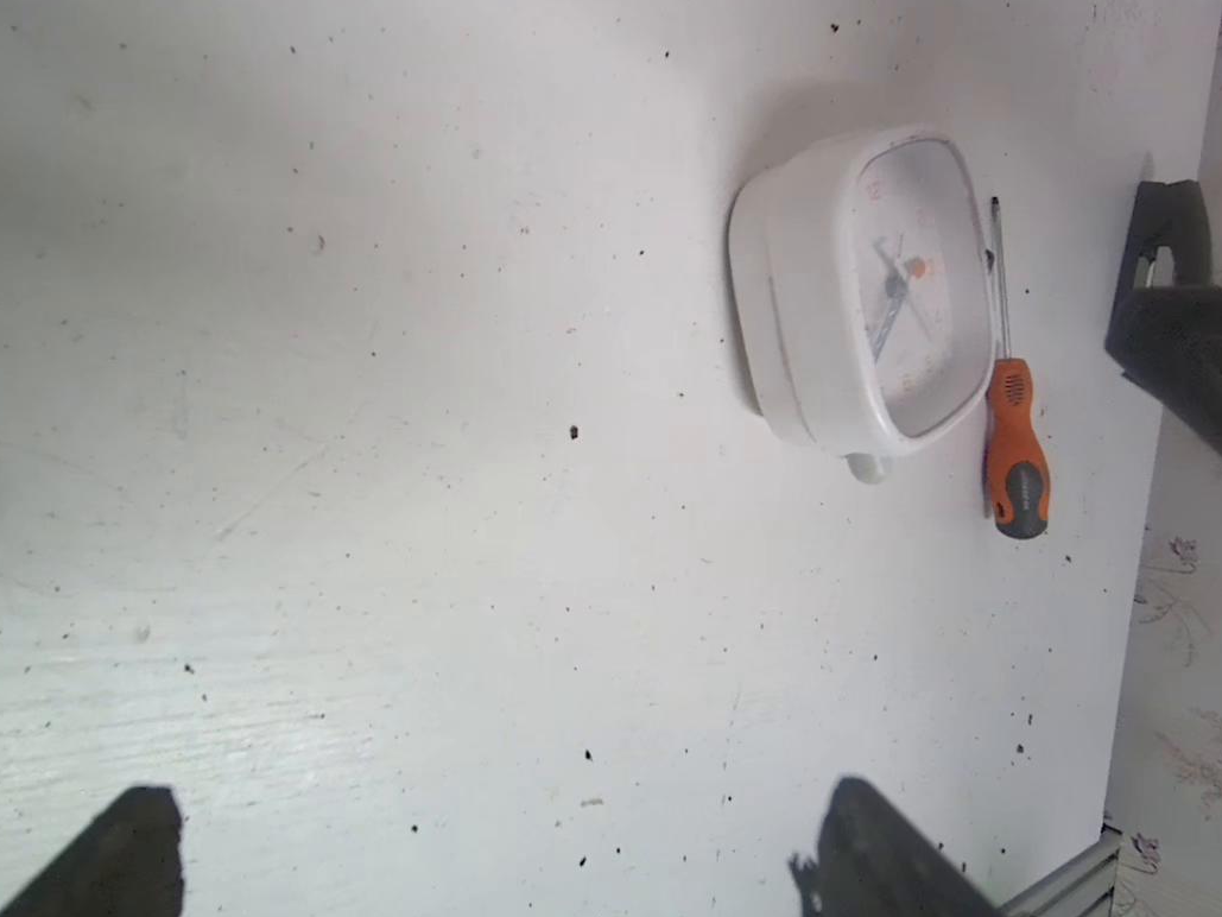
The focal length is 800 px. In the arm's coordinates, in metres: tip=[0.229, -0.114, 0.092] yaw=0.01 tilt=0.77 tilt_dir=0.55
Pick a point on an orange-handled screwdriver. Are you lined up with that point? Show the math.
Orange-handled screwdriver: pixel (1011, 449)
Spot straight below the gripper: (235, 606)
Gap right in the picture ≈ 0.378 m
Gap up in the picture ≈ -0.017 m (measured parallel to the ground, though from here the point appears above the landing spot)
Picture right, in the arm's axes = (cos(yaw), sin(yaw)) = (cos(0.01), sin(0.01)) = (1.000, 0.010)
Picture up, in the arm's axes = (-sin(yaw), cos(yaw)) = (-0.010, 1.000)
Move = gap right · picture right + gap up · picture up = 0.378 · (1.000, 0.010) + (-0.017) · (-0.010, 1.000) = (0.378, -0.013) m
New position = tip + move = (0.229, -0.114) + (0.378, -0.013) = (0.607, -0.127) m
Length of the move = √(0.378² + (-0.013)²) = 0.378 m
Lined up (within 0.02 m)? 0.378 ≥ 0.02, so no
